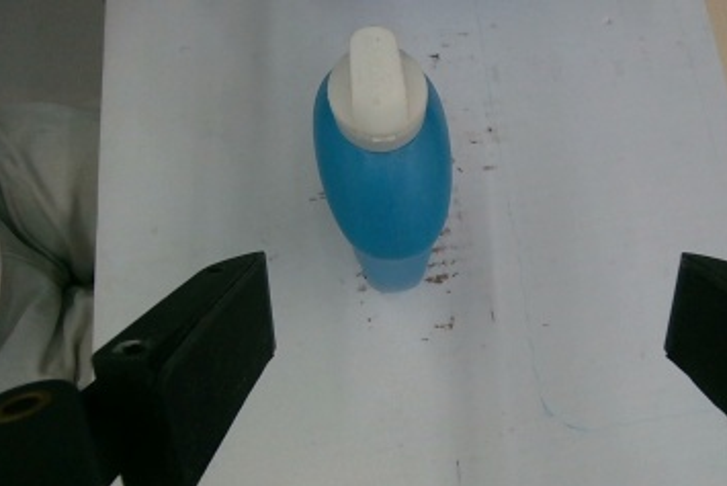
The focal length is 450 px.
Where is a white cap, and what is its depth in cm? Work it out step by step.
Position in the image: (377, 87)
Endpoints: (338, 124), (415, 59)
Size in the image = sqrt((415 - 338)**2 + (124 - 59)**2) = 101 px
Actual size ~ 3.4 cm
Distance from the camera = focal length * actual size / size in the image = 450 * 3.4 / 101 = 15.1 cm
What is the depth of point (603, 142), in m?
0.35
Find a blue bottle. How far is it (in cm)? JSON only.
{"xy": [381, 134], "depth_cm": 14.6}
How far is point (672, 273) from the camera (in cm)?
33.6
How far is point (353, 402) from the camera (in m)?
0.30
